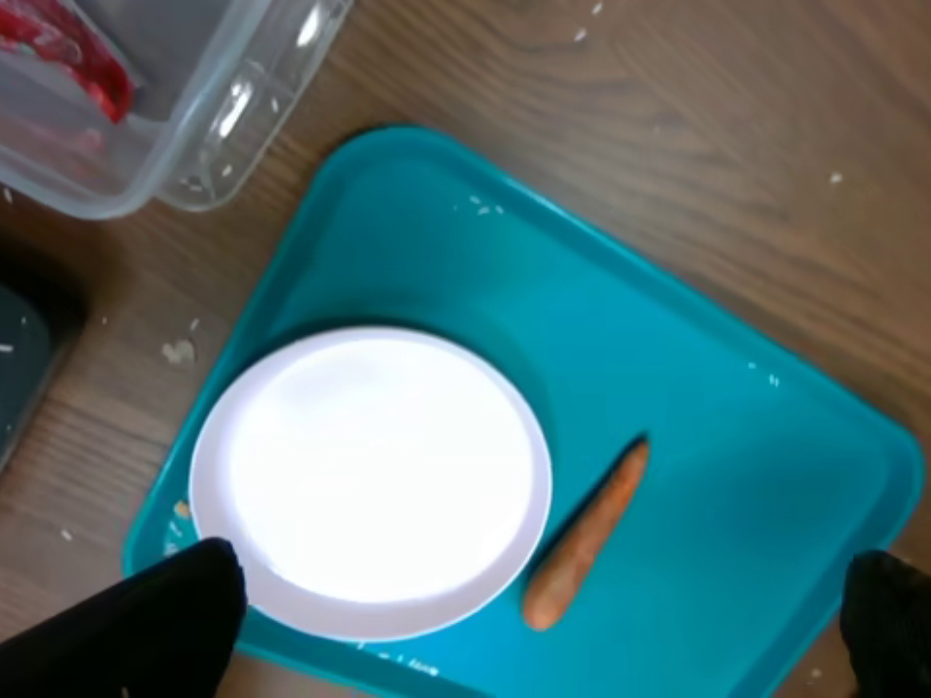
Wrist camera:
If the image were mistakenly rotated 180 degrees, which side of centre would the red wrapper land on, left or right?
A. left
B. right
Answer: B. right
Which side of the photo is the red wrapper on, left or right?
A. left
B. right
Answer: A. left
